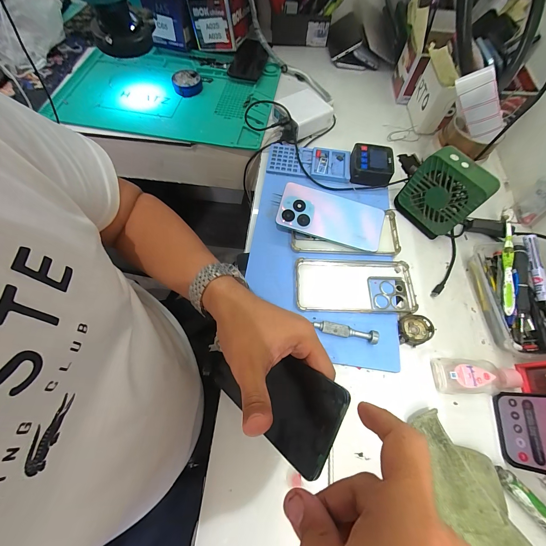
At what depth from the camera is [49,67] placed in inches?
23.63

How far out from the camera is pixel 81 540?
0.682 feet

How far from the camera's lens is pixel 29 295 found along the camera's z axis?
175 millimetres

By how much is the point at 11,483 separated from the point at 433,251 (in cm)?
52.8

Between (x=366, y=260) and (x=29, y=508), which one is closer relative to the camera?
(x=29, y=508)

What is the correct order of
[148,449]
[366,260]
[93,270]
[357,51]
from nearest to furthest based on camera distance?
[93,270] < [148,449] < [366,260] < [357,51]

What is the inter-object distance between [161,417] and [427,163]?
47.8 centimetres

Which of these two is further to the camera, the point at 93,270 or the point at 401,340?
the point at 401,340

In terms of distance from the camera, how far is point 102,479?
0.758ft

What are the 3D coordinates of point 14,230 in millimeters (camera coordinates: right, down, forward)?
(-177, -29, 177)

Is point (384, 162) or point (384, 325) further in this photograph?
point (384, 162)

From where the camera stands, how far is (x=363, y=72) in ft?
2.107

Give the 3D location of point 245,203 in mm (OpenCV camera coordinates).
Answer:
(-142, -361, 1339)

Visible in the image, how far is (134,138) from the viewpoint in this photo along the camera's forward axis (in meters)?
0.520

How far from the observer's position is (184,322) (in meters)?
0.472

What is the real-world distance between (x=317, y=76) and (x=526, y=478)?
0.839 metres

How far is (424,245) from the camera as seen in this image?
0.423m

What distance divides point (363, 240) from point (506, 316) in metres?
0.214

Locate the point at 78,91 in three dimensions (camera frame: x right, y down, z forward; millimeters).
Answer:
(-427, -398, 568)

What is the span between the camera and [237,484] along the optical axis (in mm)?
283

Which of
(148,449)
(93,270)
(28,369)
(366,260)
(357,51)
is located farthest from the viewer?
(357,51)

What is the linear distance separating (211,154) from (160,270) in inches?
12.49

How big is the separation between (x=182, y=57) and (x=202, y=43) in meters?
0.060
